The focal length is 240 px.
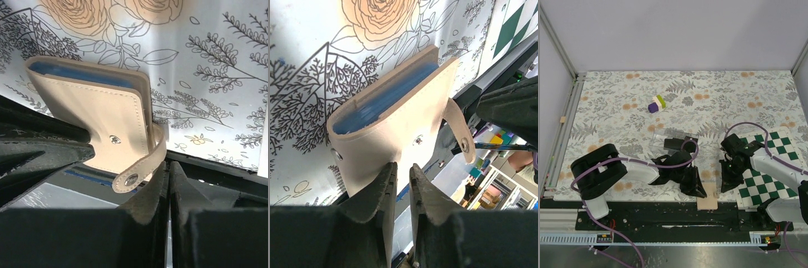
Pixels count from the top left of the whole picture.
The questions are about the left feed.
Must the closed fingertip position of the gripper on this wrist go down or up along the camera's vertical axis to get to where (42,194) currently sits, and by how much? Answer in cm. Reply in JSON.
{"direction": "down", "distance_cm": 8.1}

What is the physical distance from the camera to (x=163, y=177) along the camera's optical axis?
0.113 m

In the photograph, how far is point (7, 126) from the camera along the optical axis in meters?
0.143

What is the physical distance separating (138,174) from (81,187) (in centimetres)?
19.5

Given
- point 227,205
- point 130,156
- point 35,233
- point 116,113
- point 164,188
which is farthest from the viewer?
point 227,205

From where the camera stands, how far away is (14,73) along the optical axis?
0.188m

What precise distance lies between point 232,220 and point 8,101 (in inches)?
6.24

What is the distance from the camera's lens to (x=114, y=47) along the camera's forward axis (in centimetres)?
13.2

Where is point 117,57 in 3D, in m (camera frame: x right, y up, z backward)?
(-0.009, 0.042, -0.137)

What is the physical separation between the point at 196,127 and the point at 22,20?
11.7 cm

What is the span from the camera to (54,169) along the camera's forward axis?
0.175 m

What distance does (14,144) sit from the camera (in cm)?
14.2

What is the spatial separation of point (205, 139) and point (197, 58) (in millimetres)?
63

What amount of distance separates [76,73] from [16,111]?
43 mm

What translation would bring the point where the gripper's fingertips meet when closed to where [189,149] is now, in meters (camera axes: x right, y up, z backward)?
(0.019, 0.008, -0.030)

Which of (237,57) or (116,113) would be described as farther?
(116,113)

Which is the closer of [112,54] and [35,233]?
[35,233]

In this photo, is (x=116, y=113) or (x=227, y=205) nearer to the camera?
(x=116, y=113)

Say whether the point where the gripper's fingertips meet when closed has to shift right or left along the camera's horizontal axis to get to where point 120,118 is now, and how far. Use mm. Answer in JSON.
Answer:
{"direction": "left", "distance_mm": 31}

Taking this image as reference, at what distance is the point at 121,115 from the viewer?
0.500 feet

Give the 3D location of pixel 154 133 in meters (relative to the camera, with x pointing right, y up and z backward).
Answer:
(0.015, 0.000, -0.171)

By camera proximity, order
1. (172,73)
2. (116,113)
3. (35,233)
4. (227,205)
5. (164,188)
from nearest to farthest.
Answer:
(35,233) < (164,188) < (172,73) < (116,113) < (227,205)

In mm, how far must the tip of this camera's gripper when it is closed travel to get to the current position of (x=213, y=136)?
37

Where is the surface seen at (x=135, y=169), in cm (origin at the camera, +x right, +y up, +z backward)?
(0.1, -2.2, -15.1)

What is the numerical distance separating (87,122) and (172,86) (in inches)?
2.78

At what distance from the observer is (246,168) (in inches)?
6.58

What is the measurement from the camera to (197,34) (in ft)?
0.350
